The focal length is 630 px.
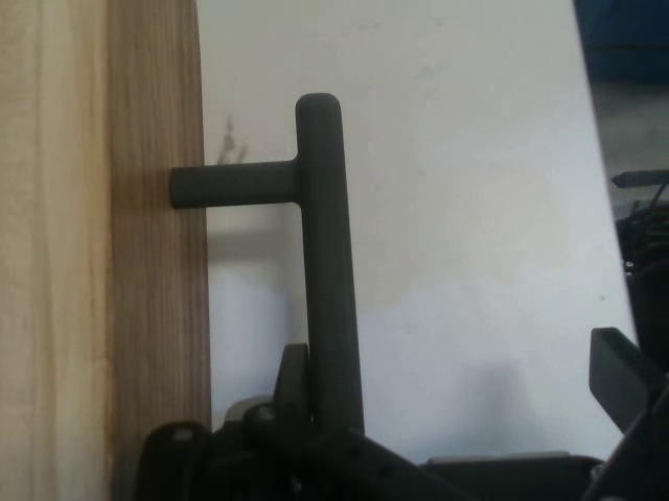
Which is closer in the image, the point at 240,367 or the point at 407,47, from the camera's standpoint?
the point at 240,367

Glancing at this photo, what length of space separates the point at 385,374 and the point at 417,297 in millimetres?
34

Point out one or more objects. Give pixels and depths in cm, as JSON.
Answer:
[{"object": "black T-shaped handle", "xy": [325, 261], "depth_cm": 17.9}]

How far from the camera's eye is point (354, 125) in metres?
0.273

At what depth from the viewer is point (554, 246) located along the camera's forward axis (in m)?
0.260

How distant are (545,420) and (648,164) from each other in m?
0.682

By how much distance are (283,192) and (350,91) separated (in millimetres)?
102

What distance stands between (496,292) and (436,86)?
0.304 ft

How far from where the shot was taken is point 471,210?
10.40 inches

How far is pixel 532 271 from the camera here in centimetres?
25.8

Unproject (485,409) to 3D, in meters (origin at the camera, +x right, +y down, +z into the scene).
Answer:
(0.059, 0.063, 0.249)

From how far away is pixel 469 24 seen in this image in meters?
0.279

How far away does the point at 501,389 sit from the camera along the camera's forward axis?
0.250 meters

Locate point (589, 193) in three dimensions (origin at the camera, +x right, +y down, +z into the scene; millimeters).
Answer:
(105, -23, 264)

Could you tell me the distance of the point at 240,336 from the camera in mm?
257

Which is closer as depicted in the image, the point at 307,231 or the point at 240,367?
the point at 307,231

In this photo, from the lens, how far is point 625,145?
82.7 cm

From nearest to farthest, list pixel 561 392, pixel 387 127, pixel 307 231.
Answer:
pixel 307 231 → pixel 561 392 → pixel 387 127
